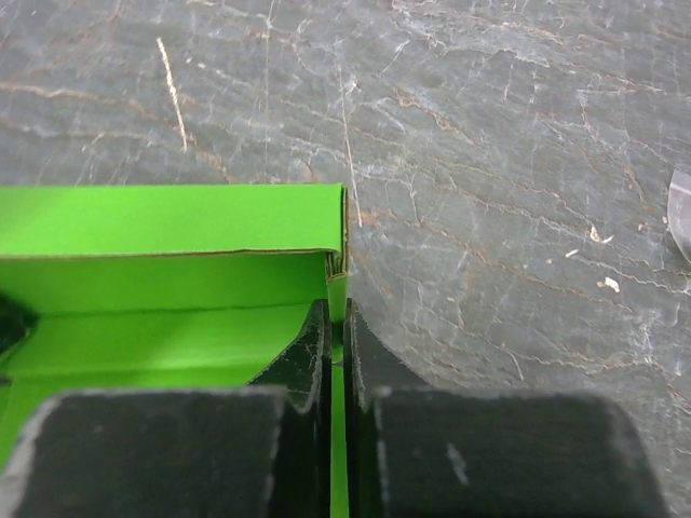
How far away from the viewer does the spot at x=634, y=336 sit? Depth: 19.1 cm.
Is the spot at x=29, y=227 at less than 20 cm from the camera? yes
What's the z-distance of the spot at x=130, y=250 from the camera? 9.4 cm, roughly.
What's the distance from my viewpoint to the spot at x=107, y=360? Close to 16.0 cm.
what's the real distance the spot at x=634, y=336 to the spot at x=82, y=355 Around 23.5 cm, point to point.
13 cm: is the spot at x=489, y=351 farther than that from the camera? yes
